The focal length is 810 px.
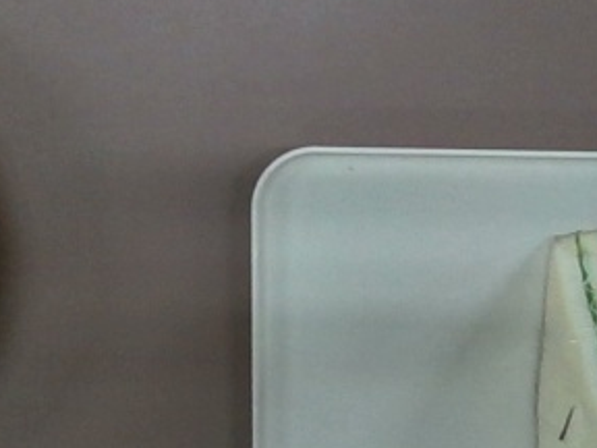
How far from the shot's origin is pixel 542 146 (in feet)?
1.410

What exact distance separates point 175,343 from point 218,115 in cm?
13.3

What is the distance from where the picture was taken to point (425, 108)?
428 millimetres

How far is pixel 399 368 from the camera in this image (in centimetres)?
46.0

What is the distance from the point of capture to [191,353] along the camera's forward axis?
0.463 meters

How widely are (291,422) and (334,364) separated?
0.045 m

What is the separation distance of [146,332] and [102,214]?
0.073 m

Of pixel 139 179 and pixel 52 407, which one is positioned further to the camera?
pixel 52 407

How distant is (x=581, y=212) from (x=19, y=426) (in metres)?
0.347

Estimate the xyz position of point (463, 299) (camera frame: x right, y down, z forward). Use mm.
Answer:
(92, 43, 450)

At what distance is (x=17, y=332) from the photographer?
0.463 m

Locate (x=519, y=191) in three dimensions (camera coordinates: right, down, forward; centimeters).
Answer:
(11.9, -1.7, 43.4)

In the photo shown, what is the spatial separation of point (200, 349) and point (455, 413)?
0.153m

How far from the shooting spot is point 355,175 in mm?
435

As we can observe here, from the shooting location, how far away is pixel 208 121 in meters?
0.433

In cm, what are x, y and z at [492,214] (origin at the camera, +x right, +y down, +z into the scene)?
(10.5, -0.5, 43.8)

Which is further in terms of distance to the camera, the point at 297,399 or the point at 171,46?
the point at 297,399

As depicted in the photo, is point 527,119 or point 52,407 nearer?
point 527,119

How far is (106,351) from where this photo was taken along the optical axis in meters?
0.465

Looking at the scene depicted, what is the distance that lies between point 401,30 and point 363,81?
0.107 feet

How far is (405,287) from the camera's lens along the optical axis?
0.449m
